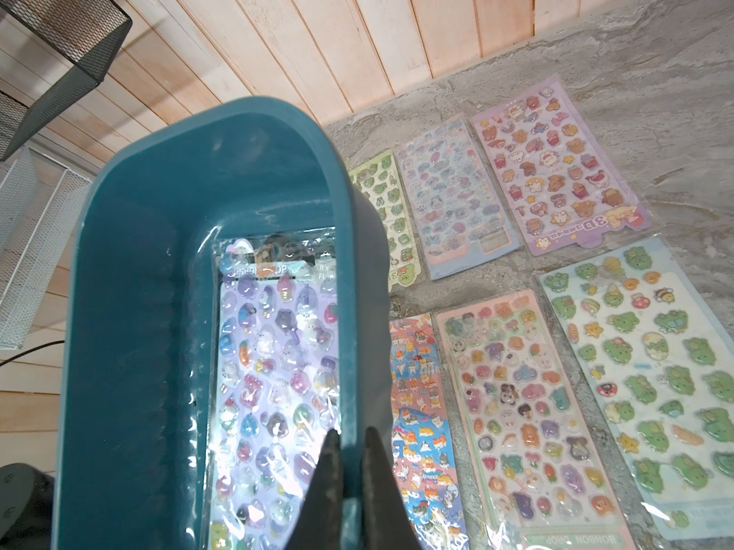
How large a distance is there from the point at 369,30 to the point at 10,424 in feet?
2.970

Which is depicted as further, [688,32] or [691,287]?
[688,32]

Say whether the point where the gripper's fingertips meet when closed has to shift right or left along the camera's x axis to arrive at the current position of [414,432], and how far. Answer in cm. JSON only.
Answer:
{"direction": "right", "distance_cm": 4.9}

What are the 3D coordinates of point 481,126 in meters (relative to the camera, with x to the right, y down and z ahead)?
(0.144, -0.176, 0.393)

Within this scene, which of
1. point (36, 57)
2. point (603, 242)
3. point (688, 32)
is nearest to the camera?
point (603, 242)

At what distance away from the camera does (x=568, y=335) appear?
282mm

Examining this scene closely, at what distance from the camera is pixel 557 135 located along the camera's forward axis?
1.133ft

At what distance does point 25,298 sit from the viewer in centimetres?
55.1

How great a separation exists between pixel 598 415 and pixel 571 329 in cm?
6.6

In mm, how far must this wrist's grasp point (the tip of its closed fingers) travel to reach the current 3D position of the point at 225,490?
117

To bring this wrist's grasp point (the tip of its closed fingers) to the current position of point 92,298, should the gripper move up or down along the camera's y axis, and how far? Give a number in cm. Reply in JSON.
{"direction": "up", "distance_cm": 3.9}

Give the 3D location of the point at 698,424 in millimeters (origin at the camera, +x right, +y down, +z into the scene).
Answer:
(236, 99, 230)

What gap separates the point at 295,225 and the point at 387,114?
14.99 inches

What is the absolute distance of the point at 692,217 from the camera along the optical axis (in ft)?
0.888

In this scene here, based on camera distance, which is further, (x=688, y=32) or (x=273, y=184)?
(x=688, y=32)

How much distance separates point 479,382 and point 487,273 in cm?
10.4

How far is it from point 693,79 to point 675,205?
0.129m

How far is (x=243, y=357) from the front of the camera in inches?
6.76

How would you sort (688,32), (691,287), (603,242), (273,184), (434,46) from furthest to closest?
1. (434,46)
2. (688,32)
3. (603,242)
4. (691,287)
5. (273,184)

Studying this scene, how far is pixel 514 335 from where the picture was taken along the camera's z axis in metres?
0.302

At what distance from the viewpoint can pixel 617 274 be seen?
280 mm

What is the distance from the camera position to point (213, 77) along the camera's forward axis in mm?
493

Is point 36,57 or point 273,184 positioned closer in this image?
point 273,184

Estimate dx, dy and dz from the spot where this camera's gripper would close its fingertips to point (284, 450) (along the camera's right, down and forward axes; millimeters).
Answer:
(-39, 33, 60)

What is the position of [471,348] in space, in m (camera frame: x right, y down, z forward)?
(0.104, 0.068, 0.315)

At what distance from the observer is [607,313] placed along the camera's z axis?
274 millimetres

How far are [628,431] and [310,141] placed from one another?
304mm
